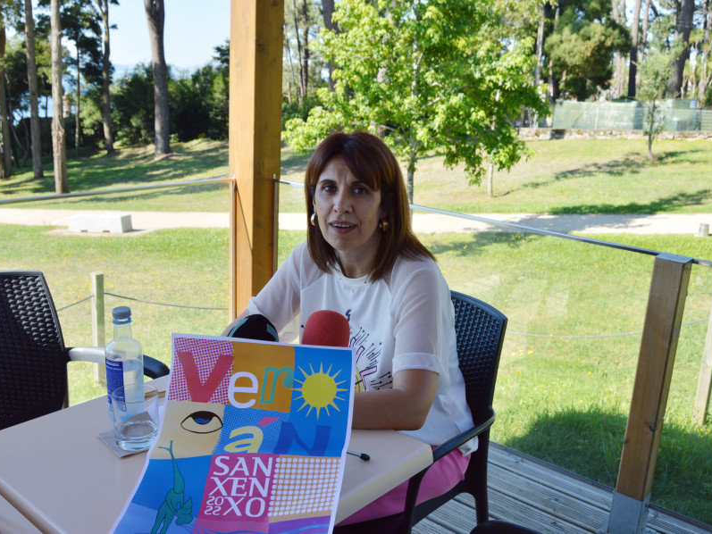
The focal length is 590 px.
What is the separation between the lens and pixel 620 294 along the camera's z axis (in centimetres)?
280

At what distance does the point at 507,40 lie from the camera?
23469 millimetres

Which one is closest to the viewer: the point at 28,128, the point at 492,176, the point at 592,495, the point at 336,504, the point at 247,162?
the point at 336,504

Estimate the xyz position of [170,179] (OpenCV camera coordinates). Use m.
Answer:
(-6.13, -2.87, 19.57)

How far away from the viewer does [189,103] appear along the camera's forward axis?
21.8 metres

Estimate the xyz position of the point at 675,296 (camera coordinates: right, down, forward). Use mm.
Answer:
(992, 93, 1814)

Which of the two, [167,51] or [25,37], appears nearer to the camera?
[25,37]

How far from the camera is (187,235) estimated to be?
597 centimetres

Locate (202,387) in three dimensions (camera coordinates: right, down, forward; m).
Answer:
(-0.25, 0.20, 0.97)

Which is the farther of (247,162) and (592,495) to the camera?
(247,162)

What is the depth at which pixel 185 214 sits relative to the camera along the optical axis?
5.25 meters

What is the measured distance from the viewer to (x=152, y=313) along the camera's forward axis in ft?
19.8

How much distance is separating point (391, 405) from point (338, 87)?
29.2ft

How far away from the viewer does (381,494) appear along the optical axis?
937 millimetres

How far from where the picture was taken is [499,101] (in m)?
8.86

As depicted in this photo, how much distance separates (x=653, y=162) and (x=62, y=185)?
1831 cm

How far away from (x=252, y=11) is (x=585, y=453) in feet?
8.26

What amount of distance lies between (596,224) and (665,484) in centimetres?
1293

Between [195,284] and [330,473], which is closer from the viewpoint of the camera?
[330,473]

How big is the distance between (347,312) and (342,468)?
0.67 metres

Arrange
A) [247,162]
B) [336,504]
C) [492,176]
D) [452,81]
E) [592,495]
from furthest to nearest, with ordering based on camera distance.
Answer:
1. [492,176]
2. [452,81]
3. [247,162]
4. [592,495]
5. [336,504]

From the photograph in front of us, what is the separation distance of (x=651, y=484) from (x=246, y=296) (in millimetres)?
2155

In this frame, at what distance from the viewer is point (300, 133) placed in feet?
30.1
